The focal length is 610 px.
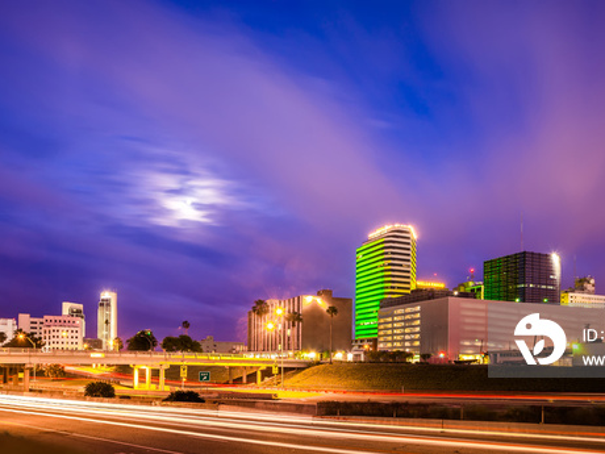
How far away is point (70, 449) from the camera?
7744 millimetres

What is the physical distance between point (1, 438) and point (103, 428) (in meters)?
21.0

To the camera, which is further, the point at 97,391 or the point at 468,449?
the point at 97,391

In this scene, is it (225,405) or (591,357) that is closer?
(225,405)

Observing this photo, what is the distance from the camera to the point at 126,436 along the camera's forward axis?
82.5 ft

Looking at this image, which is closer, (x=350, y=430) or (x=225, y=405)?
(x=350, y=430)

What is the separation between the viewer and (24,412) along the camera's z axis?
36.9m

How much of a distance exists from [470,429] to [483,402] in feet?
89.8

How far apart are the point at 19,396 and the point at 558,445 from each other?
1969 inches

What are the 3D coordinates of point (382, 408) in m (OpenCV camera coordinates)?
(4.38, 10.03, 34.13)

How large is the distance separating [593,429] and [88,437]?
68.2 ft

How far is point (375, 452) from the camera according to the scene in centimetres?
2087

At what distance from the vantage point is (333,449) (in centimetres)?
2143

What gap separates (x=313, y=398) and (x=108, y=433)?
43.7m

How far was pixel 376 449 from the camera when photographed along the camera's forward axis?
21536mm

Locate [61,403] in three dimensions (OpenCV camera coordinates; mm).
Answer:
(-18586, 13539, 46503)

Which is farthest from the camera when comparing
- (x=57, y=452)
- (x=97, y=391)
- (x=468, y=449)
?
(x=97, y=391)

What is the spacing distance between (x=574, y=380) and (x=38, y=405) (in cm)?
6273

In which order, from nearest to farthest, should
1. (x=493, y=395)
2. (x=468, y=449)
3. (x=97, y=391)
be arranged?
(x=468, y=449), (x=97, y=391), (x=493, y=395)

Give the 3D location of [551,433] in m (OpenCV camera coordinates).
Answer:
(10.58, 8.78, 26.51)

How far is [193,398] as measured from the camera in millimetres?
45733

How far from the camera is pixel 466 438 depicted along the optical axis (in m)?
24.9

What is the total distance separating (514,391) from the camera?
80.1 meters
